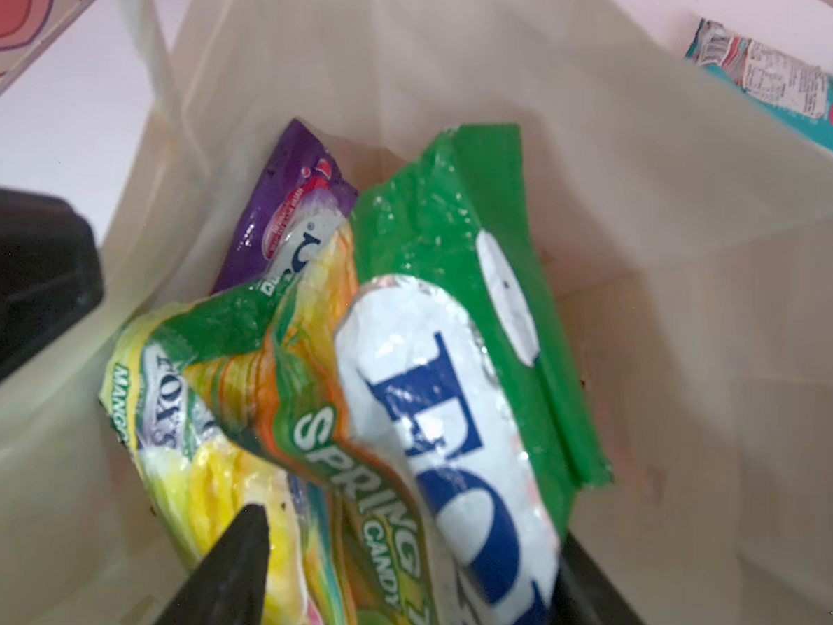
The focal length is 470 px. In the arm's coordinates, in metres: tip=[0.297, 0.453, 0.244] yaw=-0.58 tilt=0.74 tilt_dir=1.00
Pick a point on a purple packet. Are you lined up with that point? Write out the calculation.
Purple packet: at (295, 197)
Spot straight below the gripper: (394, 445)
Error right in the image ≈ -0.033 m
Error up in the image ≈ 0.086 m
Image right, in the arm's axes = (cos(yaw), sin(yaw)) = (cos(-0.58), sin(-0.58)) = (0.836, -0.548)
Image up, in the arm's axes = (-sin(yaw), cos(yaw)) = (0.548, 0.836)
Move = error right × image right + error up × image up = -0.033 × (0.836, -0.548) + 0.086 × (0.548, 0.836) = (0.020, 0.090) m
Goal = tip + move = (0.297, 0.453) + (0.020, 0.090) = (0.317, 0.543) m
Distance to move = √(0.020² + 0.090²) = 0.092 m
Lined up (within 0.02 m)? 0.092 ≥ 0.02, so no
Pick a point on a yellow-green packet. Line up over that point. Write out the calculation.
Yellow-green packet: at (176, 418)
Spot straight below the gripper: (394, 445)
Error right in the image ≈ -0.057 m
Error up in the image ≈ 0.020 m
Image right, in the arm's axes = (cos(yaw), sin(yaw)) = (cos(-0.58), sin(-0.58)) = (0.836, -0.548)
Image up, in the arm's axes = (-sin(yaw), cos(yaw)) = (0.548, 0.836)
Move = error right × image right + error up × image up = -0.057 × (0.836, -0.548) + 0.020 × (0.548, 0.836) = (-0.037, 0.048) m
Goal = tip + move = (0.297, 0.453) + (-0.037, 0.048) = (0.260, 0.501) m
Distance to move = √((-0.037)² + 0.048²) = 0.061 m
Lined up to begin with (within 0.02 m)? 0.061 ≥ 0.02, so no
